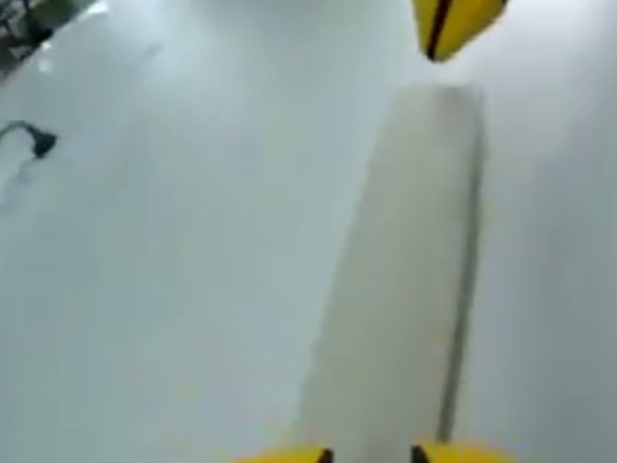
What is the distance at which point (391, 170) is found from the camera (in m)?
0.261

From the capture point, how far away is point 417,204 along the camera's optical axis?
9.49 inches

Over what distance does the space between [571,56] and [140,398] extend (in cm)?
39.3

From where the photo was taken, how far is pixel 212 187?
307 mm

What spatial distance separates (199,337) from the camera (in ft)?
0.761

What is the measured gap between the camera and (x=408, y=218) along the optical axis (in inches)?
9.32

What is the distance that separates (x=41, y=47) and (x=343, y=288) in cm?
108.1

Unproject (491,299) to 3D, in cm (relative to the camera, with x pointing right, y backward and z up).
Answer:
(8.6, -19.5, -3.2)

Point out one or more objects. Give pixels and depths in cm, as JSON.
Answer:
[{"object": "long white cutlery case", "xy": [406, 280], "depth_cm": 21.4}, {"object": "bench", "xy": [153, 343], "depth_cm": 23.9}]

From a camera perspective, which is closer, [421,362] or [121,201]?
[421,362]

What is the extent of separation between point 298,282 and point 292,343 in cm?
3.5

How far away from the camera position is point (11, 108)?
652 millimetres

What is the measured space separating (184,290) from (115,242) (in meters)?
0.090

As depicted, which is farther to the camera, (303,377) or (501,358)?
(303,377)

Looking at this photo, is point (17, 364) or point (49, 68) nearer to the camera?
point (17, 364)

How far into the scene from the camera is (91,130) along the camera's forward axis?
44.1 cm

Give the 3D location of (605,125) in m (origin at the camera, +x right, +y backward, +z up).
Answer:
(0.194, -0.240, 0.074)

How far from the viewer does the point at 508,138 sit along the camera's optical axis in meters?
0.256
